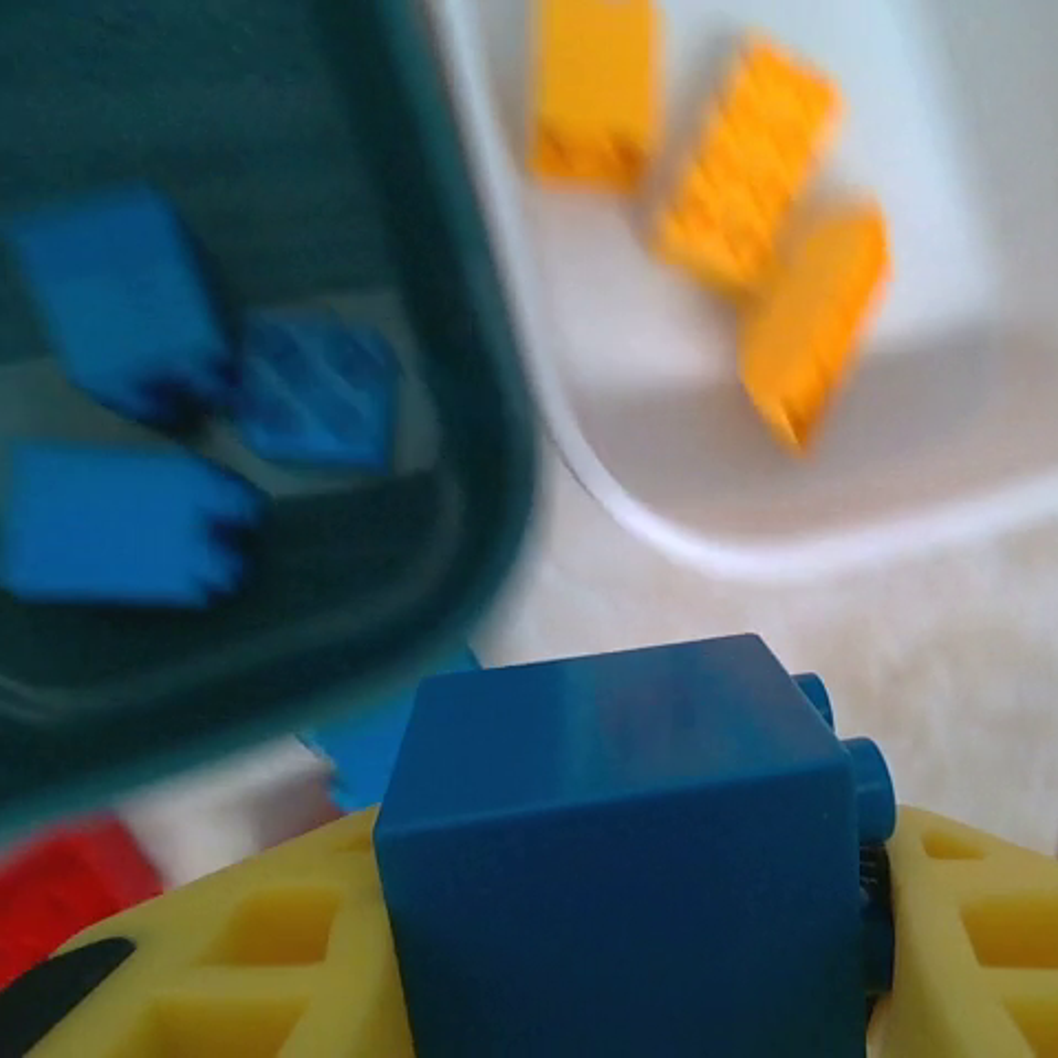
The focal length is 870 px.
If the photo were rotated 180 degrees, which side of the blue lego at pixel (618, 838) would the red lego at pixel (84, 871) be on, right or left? right
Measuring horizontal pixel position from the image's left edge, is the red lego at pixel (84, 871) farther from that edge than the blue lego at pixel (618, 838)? no
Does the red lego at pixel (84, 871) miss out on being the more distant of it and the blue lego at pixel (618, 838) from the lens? no
